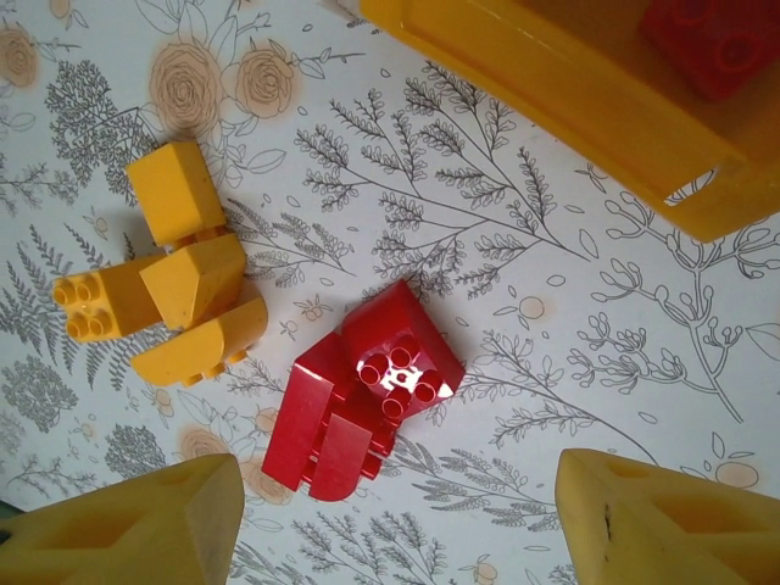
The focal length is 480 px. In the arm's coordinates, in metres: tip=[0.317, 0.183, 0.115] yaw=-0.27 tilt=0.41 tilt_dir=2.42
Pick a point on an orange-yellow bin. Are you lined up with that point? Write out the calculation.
Orange-yellow bin: at (573, 85)
Where the gripper would land: (493, 318)
Error right in the image ~ 0.025 m
Error up in the image ~ 0.078 m
Image right, in the arm's axes = (cos(yaw), sin(yaw)) = (cos(-0.27), sin(-0.27)) = (0.964, -0.267)
Image up, in the arm's axes = (-sin(yaw), cos(yaw)) = (0.267, 0.964)
Move = error right * image right + error up * image up = 0.025 * (0.964, -0.267) + 0.078 * (0.267, 0.964) = (0.045, 0.069) m
Goal = tip + move = (0.317, 0.183) + (0.045, 0.069) = (0.362, 0.252) m
Length of the move = sqrt(0.045**2 + 0.069**2) = 0.082 m
Lined up (within 0.02 m)? 0.082 >= 0.02, so no
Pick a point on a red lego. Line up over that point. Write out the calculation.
Red lego: at (719, 43)
Where the gripper would land: (493, 318)
Error right in the image ~ 0.059 m
Error up in the image ~ 0.087 m
Image right, in the arm's axes = (cos(yaw), sin(yaw)) = (cos(-0.27), sin(-0.27)) = (0.964, -0.267)
Image up, in the arm's axes = (-sin(yaw), cos(yaw)) = (0.267, 0.964)
Move = error right * image right + error up * image up = 0.059 * (0.964, -0.267) + 0.087 * (0.267, 0.964) = (0.080, 0.068) m
Goal = tip + move = (0.317, 0.183) + (0.080, 0.068) = (0.397, 0.251) m
Length of the move = sqrt(0.080**2 + 0.068**2) = 0.105 m
Lined up before moving (within 0.02 m)? 0.105 >= 0.02, so no
